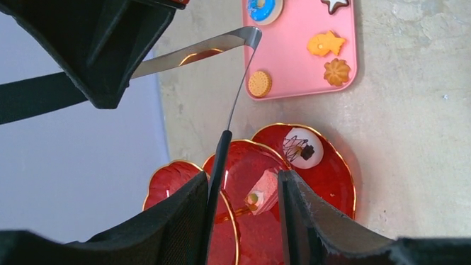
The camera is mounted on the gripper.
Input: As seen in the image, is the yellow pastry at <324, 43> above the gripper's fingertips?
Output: Yes.
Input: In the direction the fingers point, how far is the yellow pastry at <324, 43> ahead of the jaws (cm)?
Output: 34.0 cm.
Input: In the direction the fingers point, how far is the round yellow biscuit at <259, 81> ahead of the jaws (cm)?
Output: 35.9 cm.
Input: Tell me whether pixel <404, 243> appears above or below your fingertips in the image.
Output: Below.
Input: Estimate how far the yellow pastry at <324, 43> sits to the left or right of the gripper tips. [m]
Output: Right by 0.101 m.
